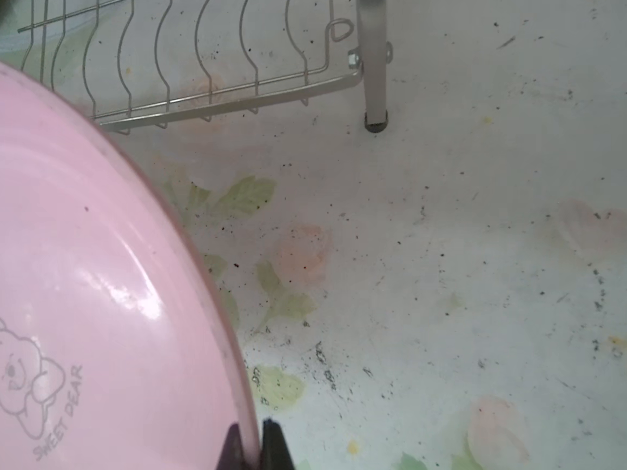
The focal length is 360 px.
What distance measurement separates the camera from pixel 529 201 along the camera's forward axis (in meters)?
0.255

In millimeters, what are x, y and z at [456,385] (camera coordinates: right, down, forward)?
(88, 91, 251)

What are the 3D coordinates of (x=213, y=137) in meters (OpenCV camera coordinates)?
(-0.085, -0.076, 0.294)

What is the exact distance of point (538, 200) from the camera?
0.255 meters

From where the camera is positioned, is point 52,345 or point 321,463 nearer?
point 52,345

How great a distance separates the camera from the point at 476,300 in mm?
254

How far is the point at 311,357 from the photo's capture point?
0.266m

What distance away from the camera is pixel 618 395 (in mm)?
239

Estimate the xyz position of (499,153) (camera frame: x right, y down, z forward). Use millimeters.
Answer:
(117, -49, 260)

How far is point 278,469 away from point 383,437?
0.670 ft

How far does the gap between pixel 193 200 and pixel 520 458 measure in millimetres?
275

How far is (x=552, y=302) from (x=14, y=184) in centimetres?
28.2

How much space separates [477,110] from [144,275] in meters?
0.244

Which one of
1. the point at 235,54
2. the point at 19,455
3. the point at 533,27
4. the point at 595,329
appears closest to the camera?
the point at 19,455

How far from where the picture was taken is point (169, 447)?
0.110m

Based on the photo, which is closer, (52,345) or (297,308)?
(52,345)

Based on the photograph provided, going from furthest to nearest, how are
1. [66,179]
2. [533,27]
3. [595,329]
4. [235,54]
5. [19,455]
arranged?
[235,54]
[533,27]
[595,329]
[19,455]
[66,179]

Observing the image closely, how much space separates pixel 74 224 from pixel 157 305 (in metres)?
0.034

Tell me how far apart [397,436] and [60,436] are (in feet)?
0.678

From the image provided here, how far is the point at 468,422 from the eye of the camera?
248mm

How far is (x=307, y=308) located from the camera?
0.885ft

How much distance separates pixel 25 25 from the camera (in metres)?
0.344
